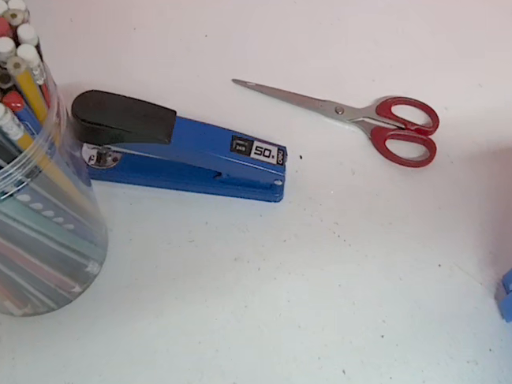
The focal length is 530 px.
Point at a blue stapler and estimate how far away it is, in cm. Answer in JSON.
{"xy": [143, 144], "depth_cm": 35.4}
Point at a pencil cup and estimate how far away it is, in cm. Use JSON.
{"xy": [16, 229], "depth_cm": 25.6}
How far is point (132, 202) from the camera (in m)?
0.38
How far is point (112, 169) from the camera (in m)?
0.38
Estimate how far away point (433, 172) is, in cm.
44.3
